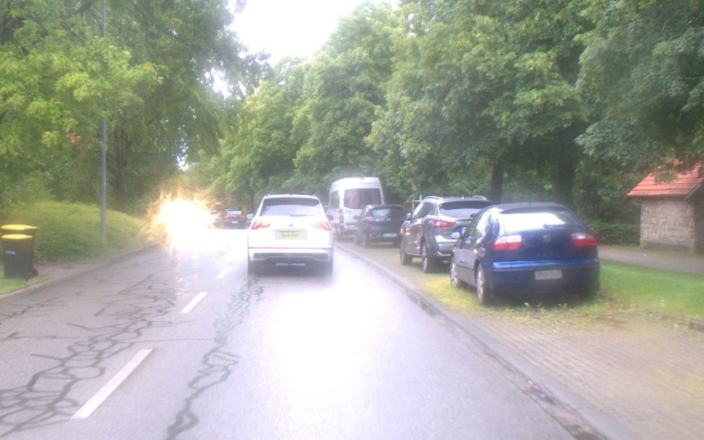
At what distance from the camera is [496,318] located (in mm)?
11469

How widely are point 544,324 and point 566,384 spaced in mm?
3549

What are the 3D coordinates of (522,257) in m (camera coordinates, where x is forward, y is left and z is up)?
(12.49, -2.37, -0.49)

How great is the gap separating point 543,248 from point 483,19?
15.0 m

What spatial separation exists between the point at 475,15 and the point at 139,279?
1522cm

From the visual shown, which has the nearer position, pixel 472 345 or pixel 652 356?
pixel 652 356

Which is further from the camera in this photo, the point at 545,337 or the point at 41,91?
the point at 41,91

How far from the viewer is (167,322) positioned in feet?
36.4

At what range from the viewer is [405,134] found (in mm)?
28647

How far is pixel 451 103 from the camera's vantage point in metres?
27.5

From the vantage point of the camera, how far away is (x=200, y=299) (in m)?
13.7

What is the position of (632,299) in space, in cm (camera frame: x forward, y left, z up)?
(1260, -390, -105)

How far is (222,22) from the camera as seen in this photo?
2256 centimetres

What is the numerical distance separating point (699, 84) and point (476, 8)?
39.5ft

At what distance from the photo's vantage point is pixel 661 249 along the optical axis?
4139 centimetres

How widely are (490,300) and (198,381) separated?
20.9 ft

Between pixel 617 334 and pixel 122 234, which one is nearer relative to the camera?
pixel 617 334

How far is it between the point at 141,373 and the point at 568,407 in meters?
3.59

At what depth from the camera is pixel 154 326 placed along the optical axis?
35.2 ft

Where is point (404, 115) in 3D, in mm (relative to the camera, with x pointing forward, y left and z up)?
(29465, -1733, 3270)

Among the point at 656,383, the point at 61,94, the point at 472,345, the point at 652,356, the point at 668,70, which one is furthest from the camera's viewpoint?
the point at 61,94

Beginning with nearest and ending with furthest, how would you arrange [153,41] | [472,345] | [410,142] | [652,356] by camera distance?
[652,356] → [472,345] → [153,41] → [410,142]

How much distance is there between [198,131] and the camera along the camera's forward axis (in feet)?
135
